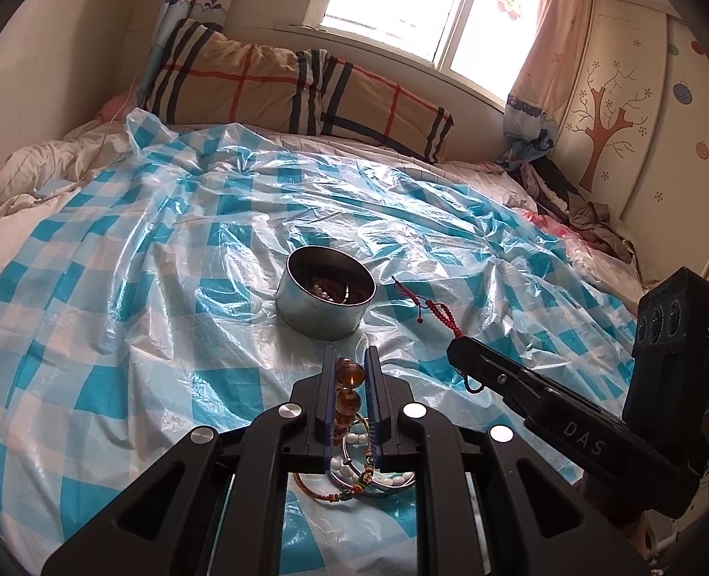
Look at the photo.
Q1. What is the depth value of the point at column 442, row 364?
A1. 0.299 m

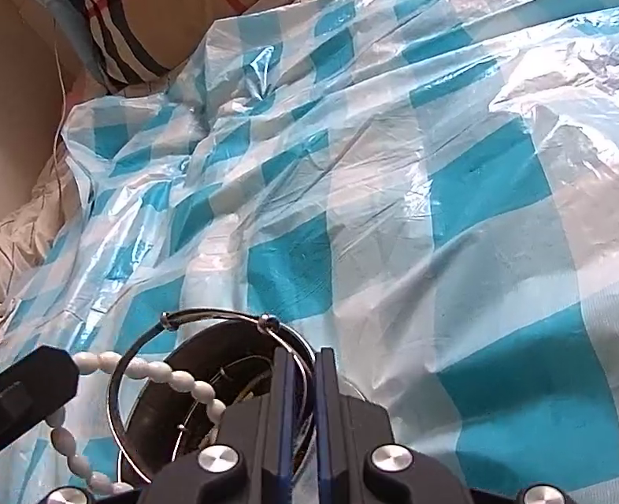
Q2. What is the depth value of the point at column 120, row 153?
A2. 0.683 m

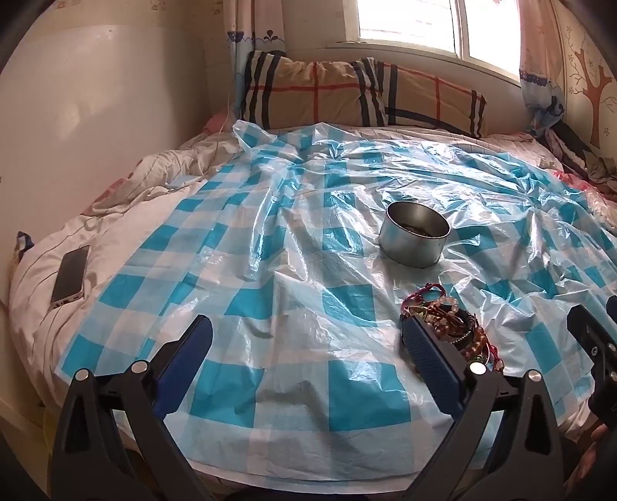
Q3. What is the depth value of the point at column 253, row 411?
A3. 0.147 m

